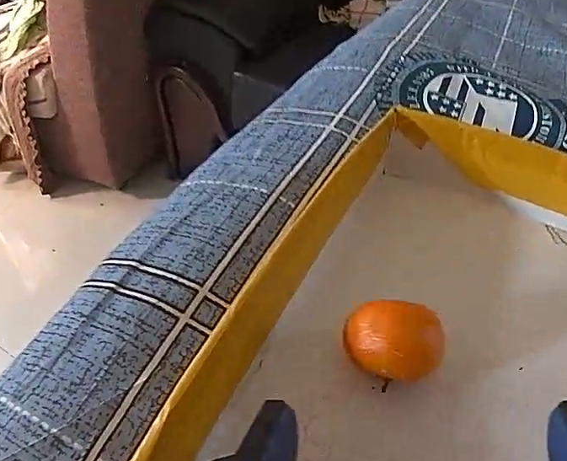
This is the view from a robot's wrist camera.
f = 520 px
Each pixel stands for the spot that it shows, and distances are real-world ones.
* **Euclidean pixel [564, 458]–pixel [93, 459]:** 16.1cm
* **Euclidean pixel [186, 96]–pixel [526, 184]:** 117.7cm
* **Euclidean pixel [24, 243]–pixel [105, 450]:** 141.2cm
* **pixel [526, 184] vs pixel [24, 243] farther:** pixel [24, 243]
* **pixel [564, 458] depth:** 8.6cm
* **sensor-to-pixel [275, 345] distance:** 20.5cm
* **viewer distance to pixel [186, 96]:** 132.0cm
* **distance from camera to pixel [93, 459]:** 17.3cm
